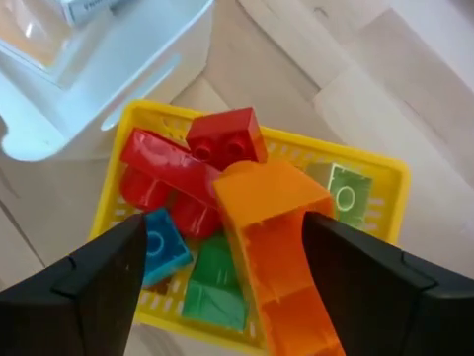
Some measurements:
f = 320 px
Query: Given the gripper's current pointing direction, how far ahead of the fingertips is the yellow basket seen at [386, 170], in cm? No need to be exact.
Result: Approx. 6 centimeters
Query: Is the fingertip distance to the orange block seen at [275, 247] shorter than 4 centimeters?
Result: Yes
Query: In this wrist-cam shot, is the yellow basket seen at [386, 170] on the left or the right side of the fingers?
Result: Right
